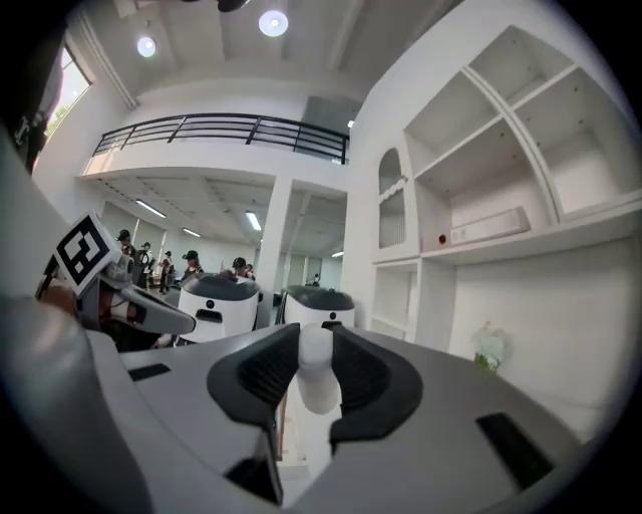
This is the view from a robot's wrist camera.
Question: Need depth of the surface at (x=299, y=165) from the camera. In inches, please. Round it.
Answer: 73

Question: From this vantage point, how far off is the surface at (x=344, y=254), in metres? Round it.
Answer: 1.81

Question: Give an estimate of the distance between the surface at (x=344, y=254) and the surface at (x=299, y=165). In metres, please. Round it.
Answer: 1.33

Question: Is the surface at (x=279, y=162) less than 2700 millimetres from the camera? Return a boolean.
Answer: True

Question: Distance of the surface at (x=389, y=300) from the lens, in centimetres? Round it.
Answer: 72

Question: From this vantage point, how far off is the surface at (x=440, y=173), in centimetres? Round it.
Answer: 45

